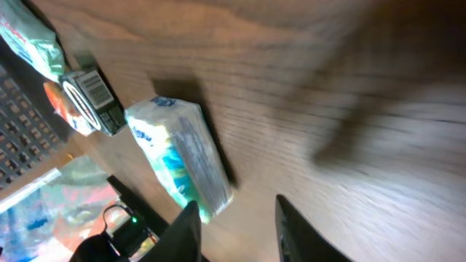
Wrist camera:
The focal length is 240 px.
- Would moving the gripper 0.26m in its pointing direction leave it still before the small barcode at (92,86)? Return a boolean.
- False
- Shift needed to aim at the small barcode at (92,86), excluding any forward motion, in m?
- Left by 0.12m, up by 0.02m.
